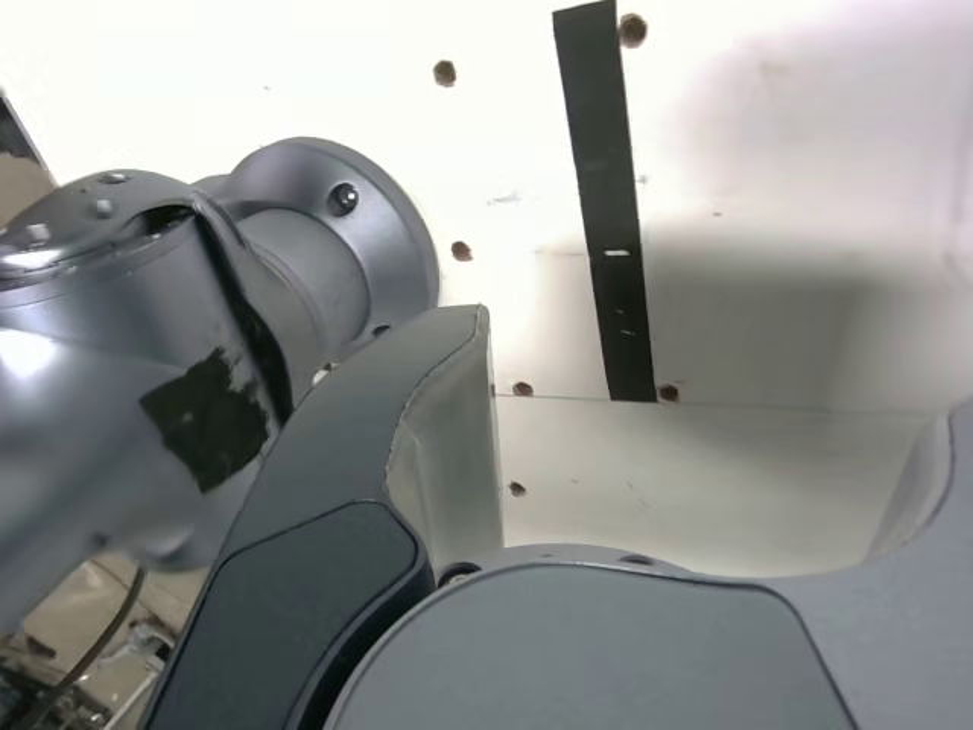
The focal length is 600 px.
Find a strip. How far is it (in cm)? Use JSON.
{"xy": [586, 31], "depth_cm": 18.3}
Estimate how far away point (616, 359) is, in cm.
24.6
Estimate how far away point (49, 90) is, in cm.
27.4
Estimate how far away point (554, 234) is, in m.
0.225
